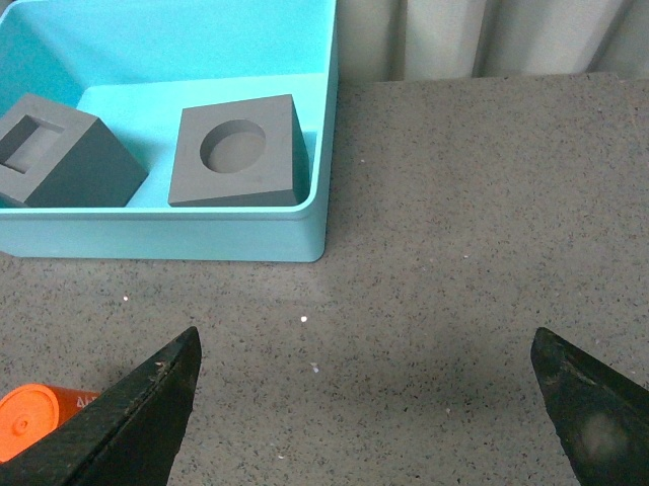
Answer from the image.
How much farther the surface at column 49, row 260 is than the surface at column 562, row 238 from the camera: 5 centimeters.
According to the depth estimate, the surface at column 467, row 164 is 36 centimeters from the camera.
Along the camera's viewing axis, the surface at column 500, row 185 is 35 centimeters out.
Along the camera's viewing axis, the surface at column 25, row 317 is 35 centimeters out.
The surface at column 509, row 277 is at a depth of 31 centimeters.
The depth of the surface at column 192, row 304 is 33 centimeters.
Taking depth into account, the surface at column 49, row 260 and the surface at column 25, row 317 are 5 centimeters apart.
